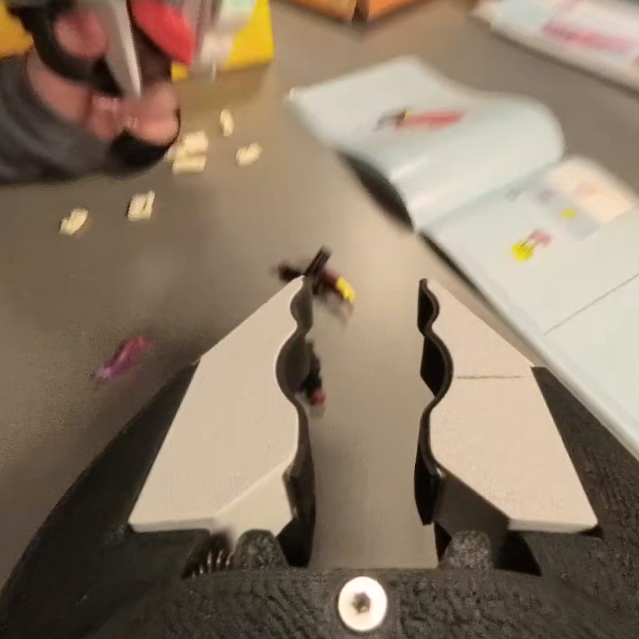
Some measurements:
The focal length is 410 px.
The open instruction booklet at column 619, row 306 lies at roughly 19.8 cm from the camera.
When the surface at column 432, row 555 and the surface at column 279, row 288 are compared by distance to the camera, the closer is the surface at column 432, row 555.
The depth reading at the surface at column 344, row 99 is 34.4 cm.
